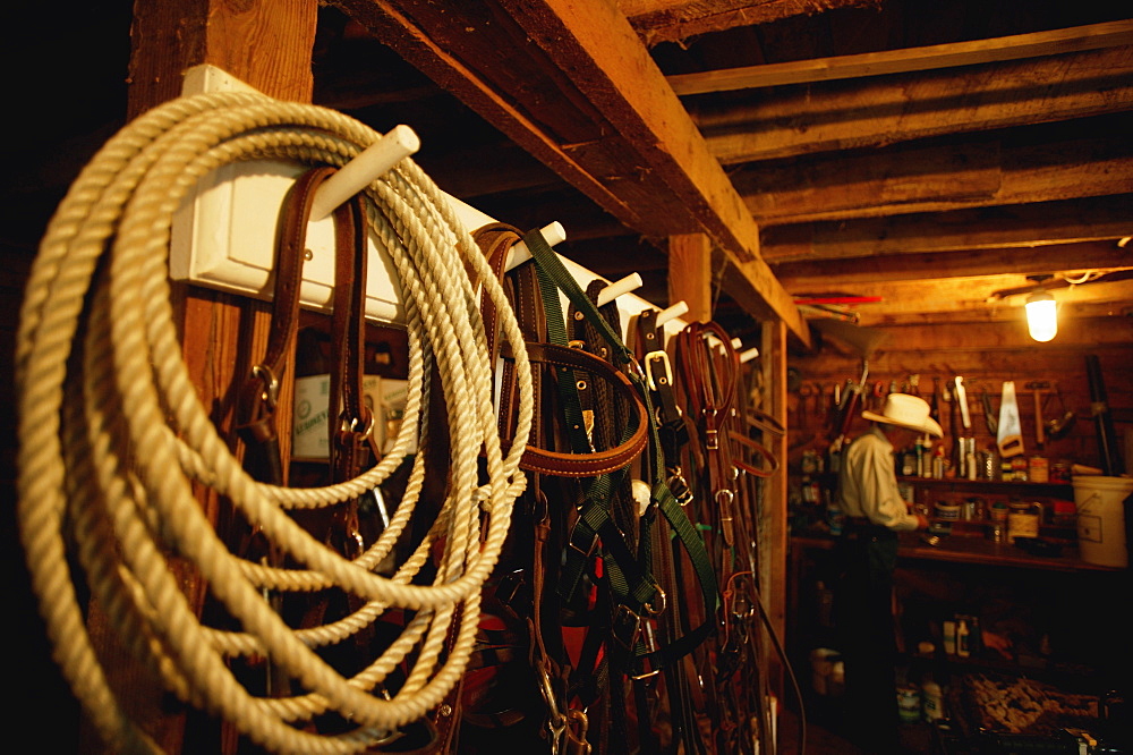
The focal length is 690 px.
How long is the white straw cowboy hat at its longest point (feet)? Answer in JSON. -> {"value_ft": 1.0}
